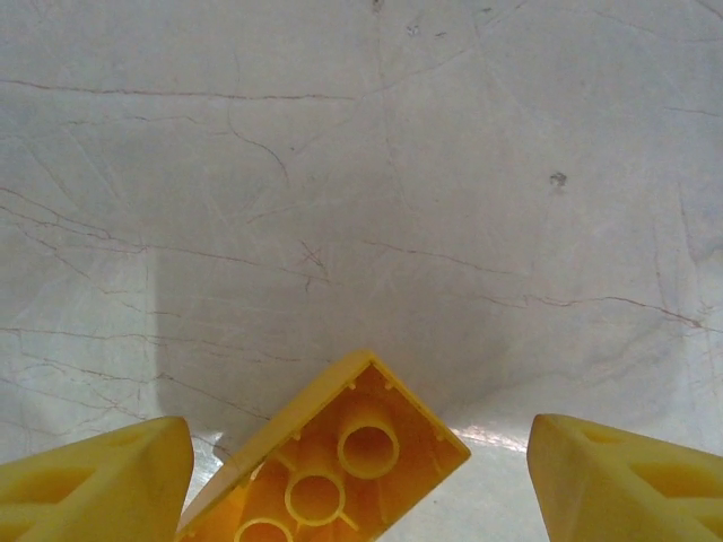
Let me know the depth of the surface at <571, 155>. Use millimeters. Reply in plain English.
Answer: It's roughly 109 mm from the lens.
the depth at the surface at <630, 45>? Use millimeters. Reply in plain English.
Answer: Its depth is about 106 mm.
Depth estimate for the surface at <127, 229>, please. Use millimeters. Reply in plain English.
Answer: It's 109 mm away.
If I'm looking through this camera, how far away is the surface at <414, 112>? Use millimeters. Reply in plain English.
Answer: Depth: 107 mm.
So how far away from us is the surface at <157, 123> in this picture? Use millimeters. Reply in plain English.
Answer: 105 mm, roughly.
In three-dimensional space, how far apart are the surface at <630, 45> and the surface at <68, 233>? Use millimeters. Reply in plain English.
Answer: About 145 mm apart.
